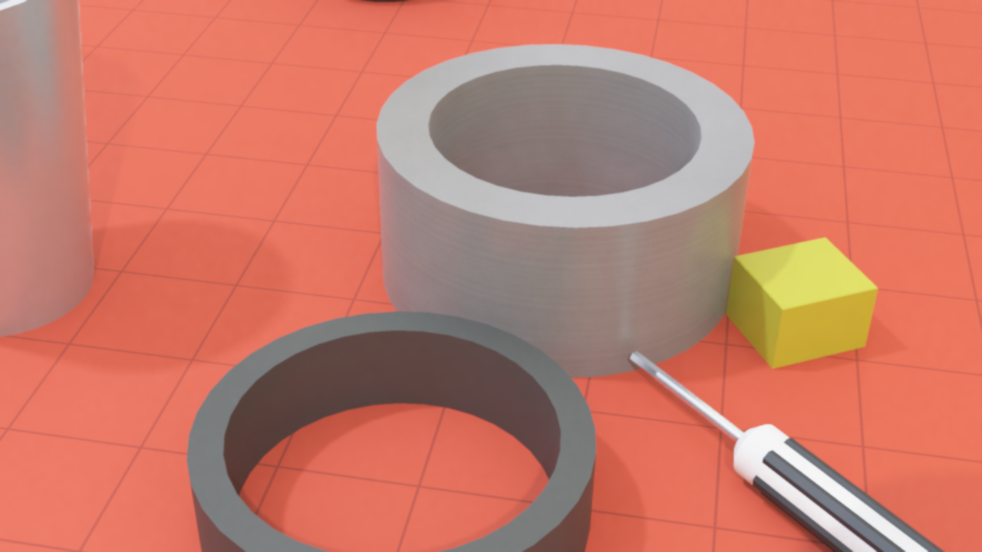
What is the depth value of the block located at column 800, row 302?
0.349 m

distance from camera to pixel column 804, row 292?
0.353 m

What's the depth to pixel column 495, row 98?
0.402 m

Between pixel column 624, row 427 and pixel column 871, row 93, what's closest to the camera?
pixel column 624, row 427

Where along the depth axis is pixel column 240, row 445, counting from the camera?
0.314 m

